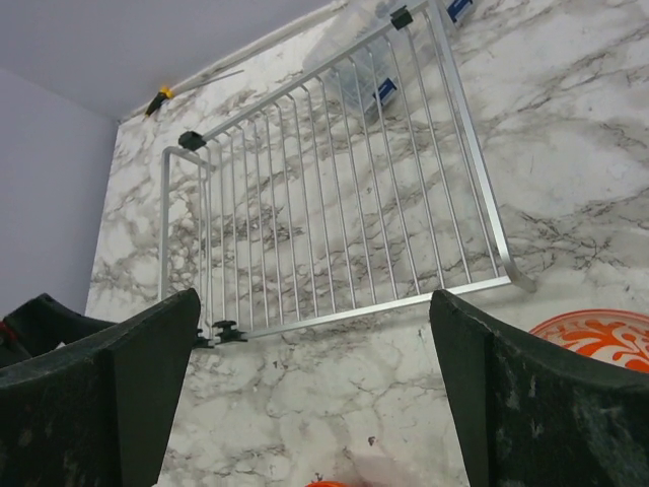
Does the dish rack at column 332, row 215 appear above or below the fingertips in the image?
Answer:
Above.
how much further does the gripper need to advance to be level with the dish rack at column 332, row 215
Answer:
27.3 cm.
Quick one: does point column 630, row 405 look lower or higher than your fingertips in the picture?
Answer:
Lower.
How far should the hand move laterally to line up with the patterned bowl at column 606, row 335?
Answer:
18.2 cm to the right.
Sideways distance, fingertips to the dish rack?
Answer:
1.3 cm to the right.
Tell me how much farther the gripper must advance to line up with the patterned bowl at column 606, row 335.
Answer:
3.5 cm.
